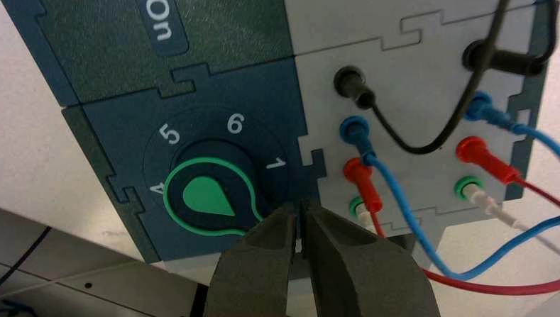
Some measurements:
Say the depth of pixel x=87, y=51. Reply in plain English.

0.128 meters.

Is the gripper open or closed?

Closed, or very nearly so.

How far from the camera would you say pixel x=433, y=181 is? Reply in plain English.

I'd say 0.159 meters.

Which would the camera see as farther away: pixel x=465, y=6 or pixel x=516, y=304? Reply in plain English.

The more distant is pixel x=516, y=304.

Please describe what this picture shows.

The picture shows a dark gripper in front of a panel that has a numbered rotary dial with a green pointer and several coloured cables plugged into sockets.

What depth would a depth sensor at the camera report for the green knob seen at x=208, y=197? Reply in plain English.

Depth: 0.135 meters.

